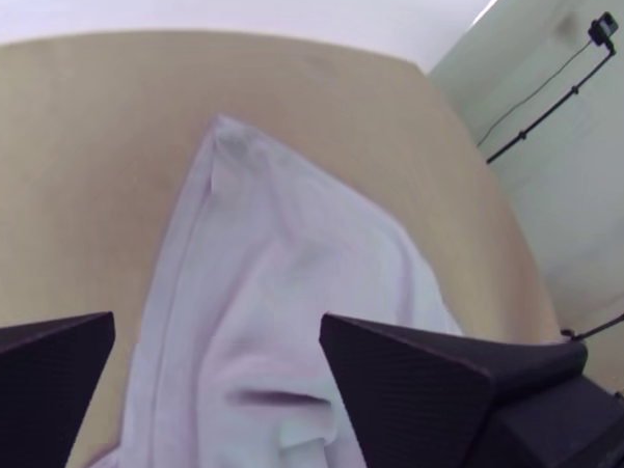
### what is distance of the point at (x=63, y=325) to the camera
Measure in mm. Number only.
65

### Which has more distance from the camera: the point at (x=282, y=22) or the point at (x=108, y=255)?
point at (x=282, y=22)

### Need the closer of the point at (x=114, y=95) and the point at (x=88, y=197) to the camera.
point at (x=88, y=197)

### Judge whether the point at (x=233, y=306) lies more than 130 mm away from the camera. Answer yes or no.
Yes

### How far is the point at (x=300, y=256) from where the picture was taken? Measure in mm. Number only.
237

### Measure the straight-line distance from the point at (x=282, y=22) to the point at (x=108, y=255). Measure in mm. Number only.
339

